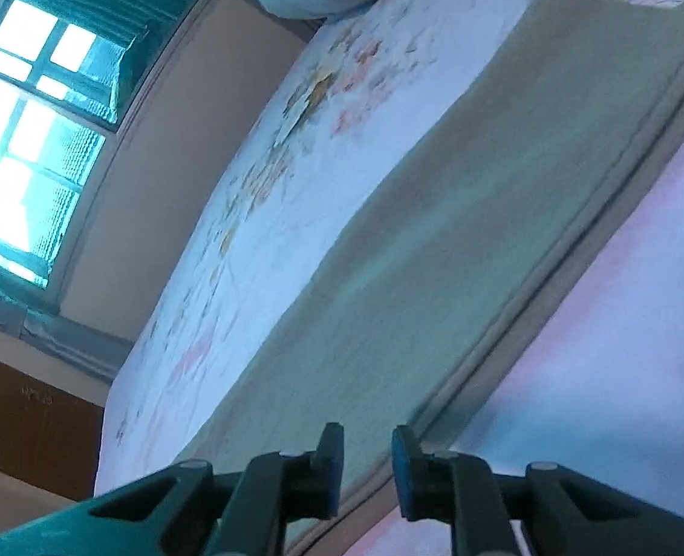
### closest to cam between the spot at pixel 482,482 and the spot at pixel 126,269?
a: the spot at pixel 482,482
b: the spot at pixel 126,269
a

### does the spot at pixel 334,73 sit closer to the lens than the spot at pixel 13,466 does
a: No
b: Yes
b

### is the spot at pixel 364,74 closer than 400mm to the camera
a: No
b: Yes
a

